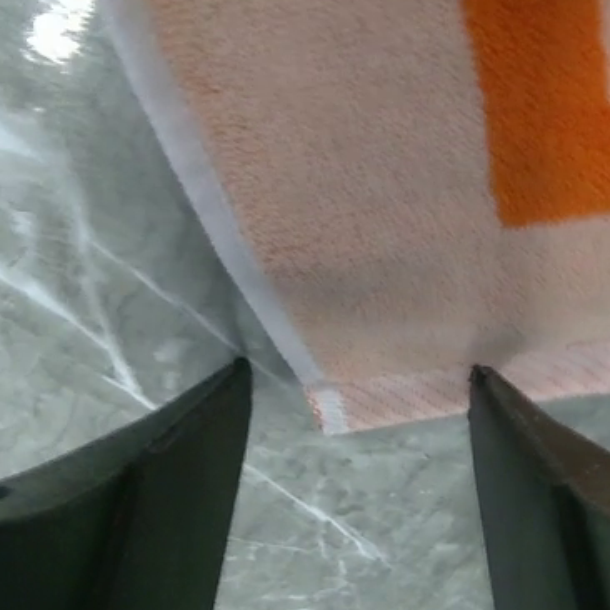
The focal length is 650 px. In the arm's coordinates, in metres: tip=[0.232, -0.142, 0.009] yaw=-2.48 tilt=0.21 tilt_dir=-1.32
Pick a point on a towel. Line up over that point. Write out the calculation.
Towel: pixel (589, 144)
Going straight down, the gripper lands at: (357, 366)
Gap right in the picture ≈ 0.041 m
Gap up in the picture ≈ 0.057 m
Picture right, in the arm's axes = (cos(yaw), sin(yaw)) = (cos(-2.48), sin(-2.48)) = (-0.789, -0.614)
Picture up, in the arm's axes = (-sin(yaw), cos(yaw)) = (0.614, -0.789)
Move = gap right × picture right + gap up × picture up = 0.041 × (-0.789, -0.614) + 0.057 × (0.614, -0.789) = (0.003, -0.070) m
Target = tip + move = (0.232, -0.142) + (0.003, -0.070) = (0.235, -0.212) m
Distance to move = √(0.003² + (-0.070)²) = 0.070 m
Lined up before the move (within 0.02 m)? 0.070 ≥ 0.02, so no
